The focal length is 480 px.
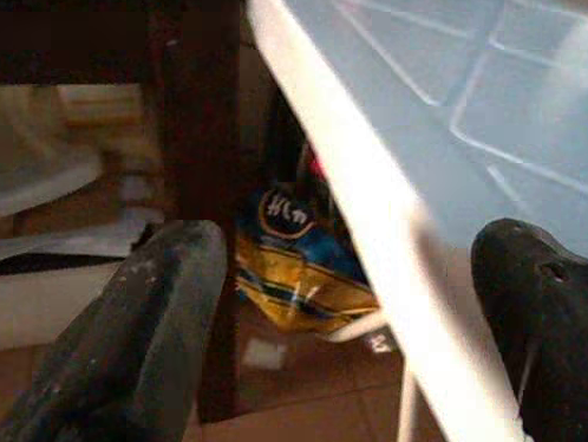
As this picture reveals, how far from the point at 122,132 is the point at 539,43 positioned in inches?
32.56

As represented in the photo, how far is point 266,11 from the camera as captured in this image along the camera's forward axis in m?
0.32

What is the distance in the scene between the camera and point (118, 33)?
1.146 ft

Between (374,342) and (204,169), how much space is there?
603 millimetres

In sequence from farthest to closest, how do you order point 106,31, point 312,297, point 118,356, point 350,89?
point 312,297
point 106,31
point 350,89
point 118,356

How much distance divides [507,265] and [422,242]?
0.06 m

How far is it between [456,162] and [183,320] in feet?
0.39

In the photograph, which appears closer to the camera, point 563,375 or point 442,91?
point 563,375

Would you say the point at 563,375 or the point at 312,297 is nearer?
the point at 563,375

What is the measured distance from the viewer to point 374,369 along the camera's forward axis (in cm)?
89.9

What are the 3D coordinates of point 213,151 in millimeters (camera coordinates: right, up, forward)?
(-72, 61, 429)

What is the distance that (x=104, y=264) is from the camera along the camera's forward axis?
801 mm

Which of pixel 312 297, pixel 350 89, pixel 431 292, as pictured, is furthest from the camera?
pixel 312 297

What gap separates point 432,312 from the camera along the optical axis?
137 mm

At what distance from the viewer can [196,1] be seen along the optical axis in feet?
1.12

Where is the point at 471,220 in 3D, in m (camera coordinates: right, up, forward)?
(0.052, 0.000, 0.136)

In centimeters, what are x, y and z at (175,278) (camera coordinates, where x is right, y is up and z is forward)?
(-1.9, -0.9, 7.6)

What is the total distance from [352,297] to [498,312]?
704 mm

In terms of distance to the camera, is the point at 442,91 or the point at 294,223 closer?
the point at 442,91

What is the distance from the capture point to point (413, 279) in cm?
14.8

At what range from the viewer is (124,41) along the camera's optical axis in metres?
0.35

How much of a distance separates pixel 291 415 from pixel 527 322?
32.56 inches

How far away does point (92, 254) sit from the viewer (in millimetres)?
795
